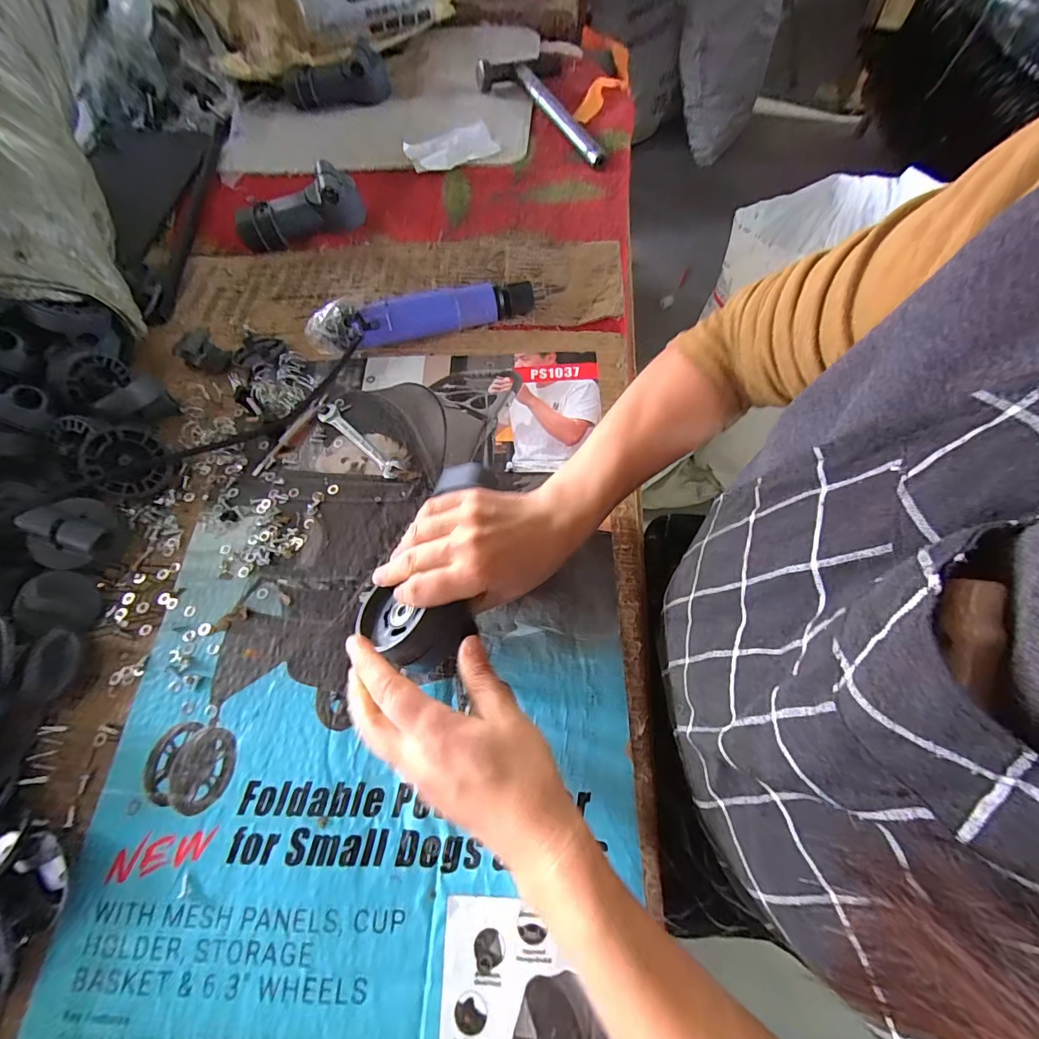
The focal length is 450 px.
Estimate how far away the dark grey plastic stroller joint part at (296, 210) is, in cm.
58.2
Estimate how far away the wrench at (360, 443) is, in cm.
44.7
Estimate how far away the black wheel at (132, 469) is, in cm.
41.9
